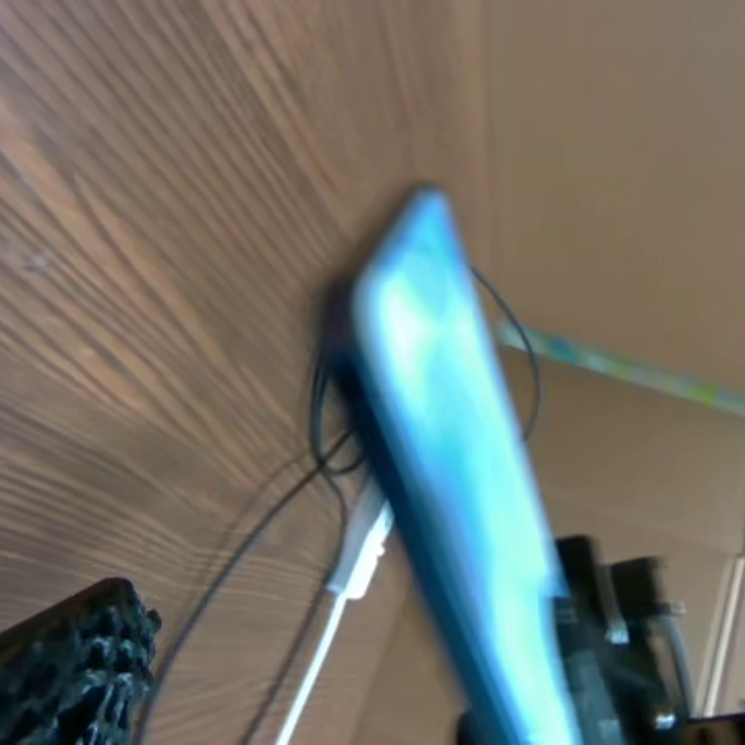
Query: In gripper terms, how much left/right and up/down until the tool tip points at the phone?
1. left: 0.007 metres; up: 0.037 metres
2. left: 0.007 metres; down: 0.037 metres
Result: 1
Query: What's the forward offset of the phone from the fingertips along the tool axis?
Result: 0.007 metres
